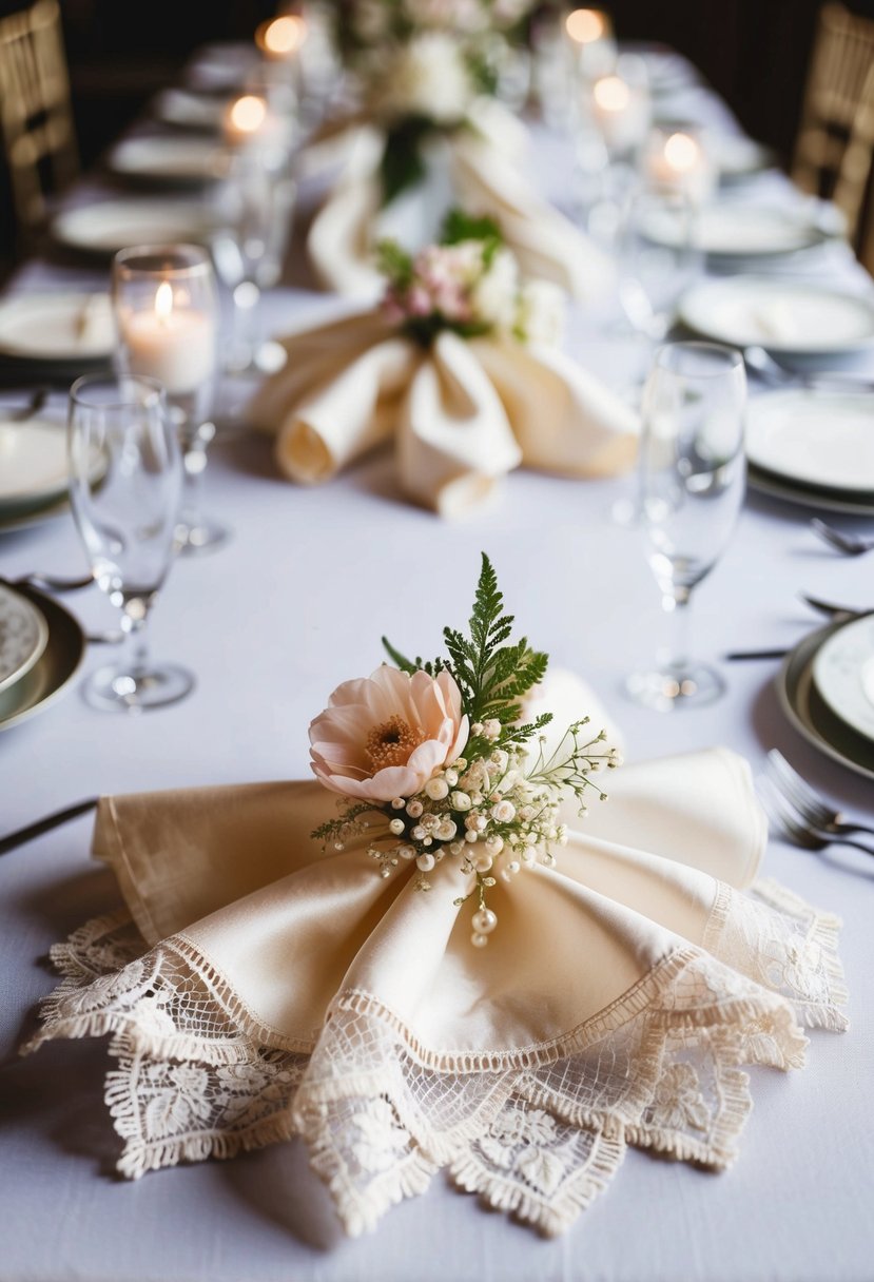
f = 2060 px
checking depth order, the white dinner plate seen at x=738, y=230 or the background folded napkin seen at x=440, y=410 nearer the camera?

The background folded napkin

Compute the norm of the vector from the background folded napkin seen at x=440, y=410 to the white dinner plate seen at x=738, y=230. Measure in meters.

1.03 m

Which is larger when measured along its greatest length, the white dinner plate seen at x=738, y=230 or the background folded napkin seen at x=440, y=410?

The background folded napkin

